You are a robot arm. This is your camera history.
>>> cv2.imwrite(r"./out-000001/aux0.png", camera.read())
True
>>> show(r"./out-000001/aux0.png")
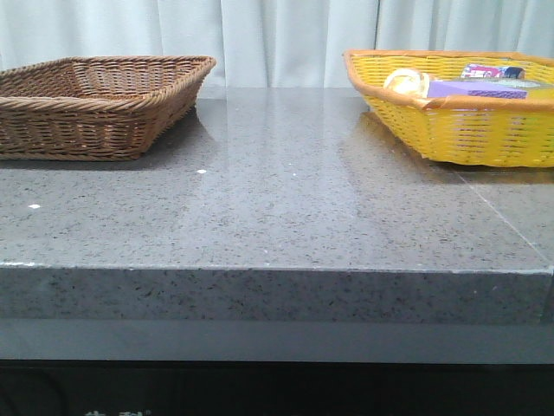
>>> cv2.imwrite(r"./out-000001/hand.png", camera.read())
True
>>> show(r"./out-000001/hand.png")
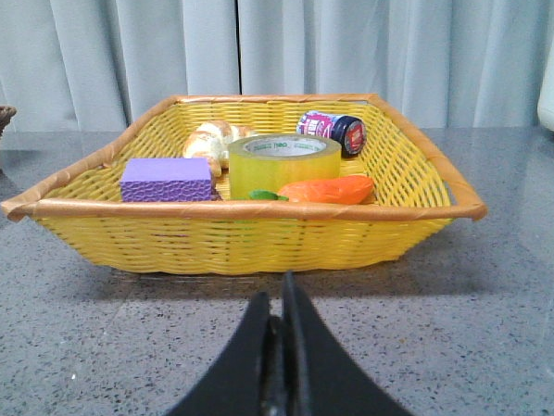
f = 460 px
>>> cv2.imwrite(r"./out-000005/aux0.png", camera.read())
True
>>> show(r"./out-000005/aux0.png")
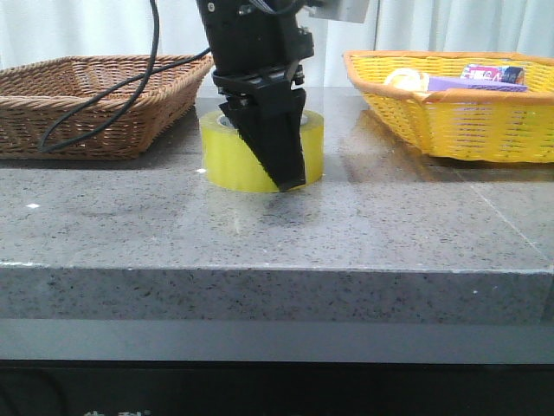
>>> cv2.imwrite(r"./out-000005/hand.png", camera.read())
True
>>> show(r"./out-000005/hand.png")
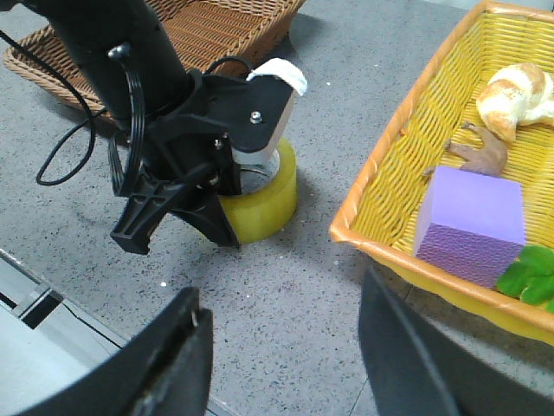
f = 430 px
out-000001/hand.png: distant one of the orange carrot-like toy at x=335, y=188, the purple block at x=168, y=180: the orange carrot-like toy
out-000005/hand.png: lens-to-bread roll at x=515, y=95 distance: 0.414 m
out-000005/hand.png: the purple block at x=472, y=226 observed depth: 0.288 m
